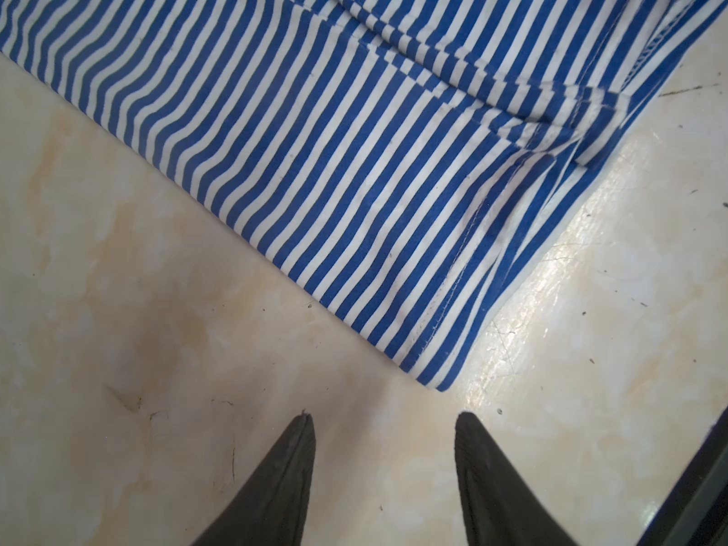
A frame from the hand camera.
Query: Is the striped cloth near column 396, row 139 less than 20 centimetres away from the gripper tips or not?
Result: yes
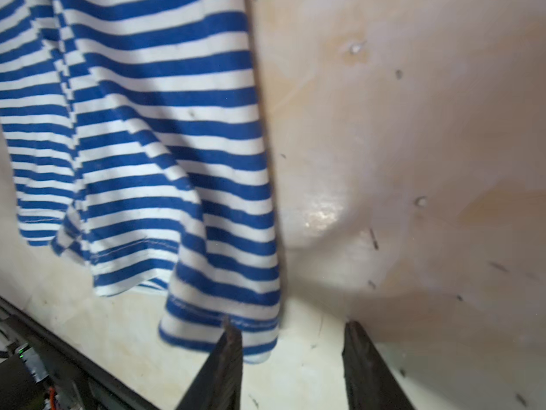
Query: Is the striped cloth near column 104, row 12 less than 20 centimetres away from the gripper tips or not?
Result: yes
